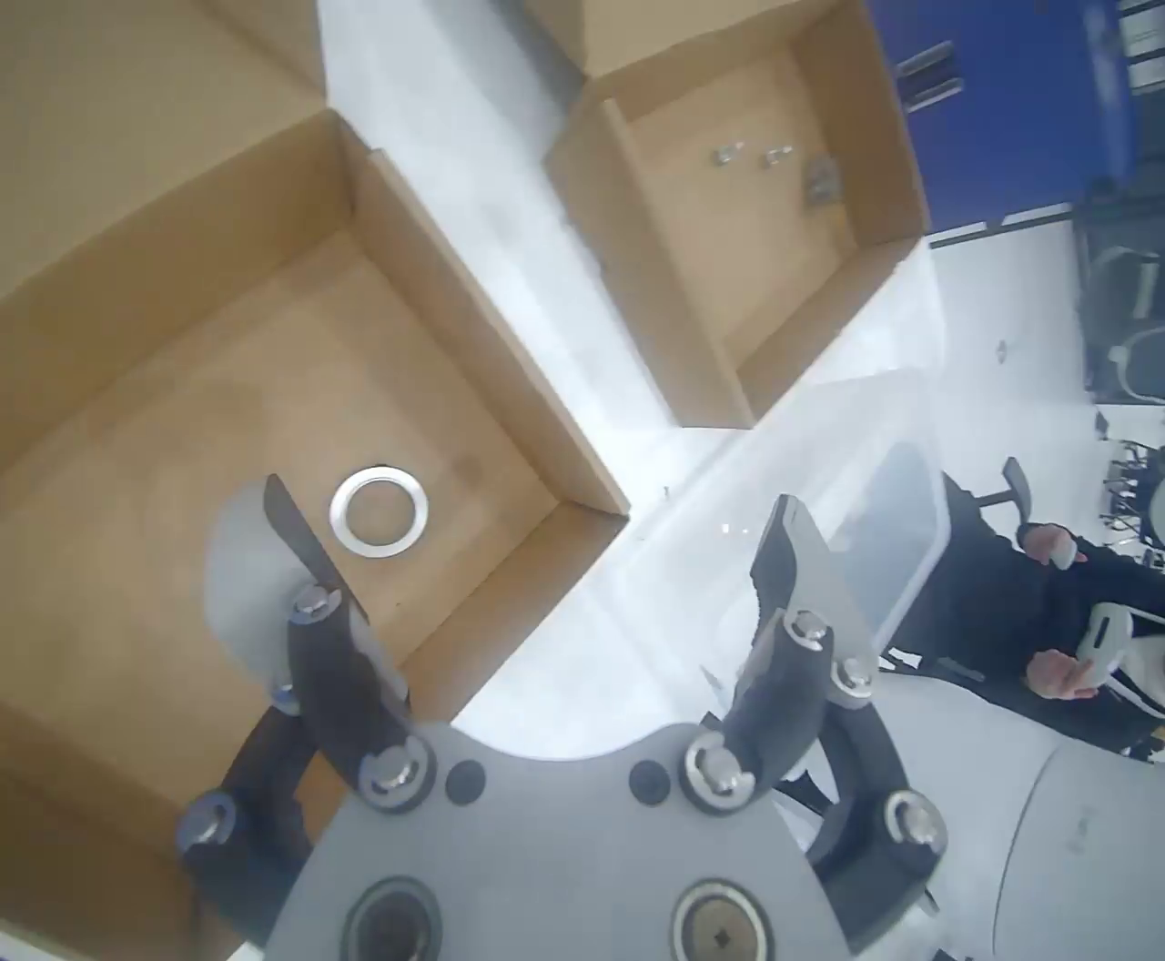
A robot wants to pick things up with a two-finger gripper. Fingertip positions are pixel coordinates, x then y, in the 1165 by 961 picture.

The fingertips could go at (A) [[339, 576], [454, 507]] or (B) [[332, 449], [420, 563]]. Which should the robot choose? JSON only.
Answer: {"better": "B", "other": "slips"}

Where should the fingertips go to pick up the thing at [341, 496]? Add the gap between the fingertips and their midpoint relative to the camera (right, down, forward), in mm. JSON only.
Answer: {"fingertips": [[318, 549], [435, 476]], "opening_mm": 73, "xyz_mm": [-103, 18, 241]}

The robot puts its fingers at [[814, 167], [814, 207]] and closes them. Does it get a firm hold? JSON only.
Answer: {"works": false, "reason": "finger_hits_object"}

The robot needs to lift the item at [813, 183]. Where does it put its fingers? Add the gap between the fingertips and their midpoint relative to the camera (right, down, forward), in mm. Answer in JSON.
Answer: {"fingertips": [[808, 142], [817, 221]], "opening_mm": 71, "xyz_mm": [233, -278, 392]}

